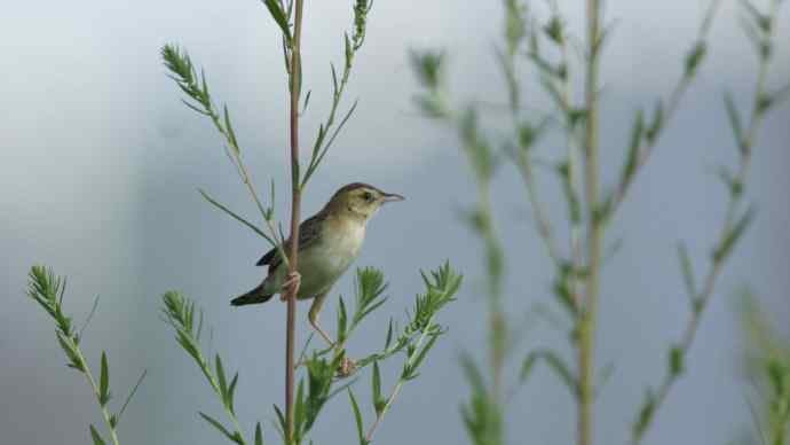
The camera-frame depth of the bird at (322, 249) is 0.70 meters.
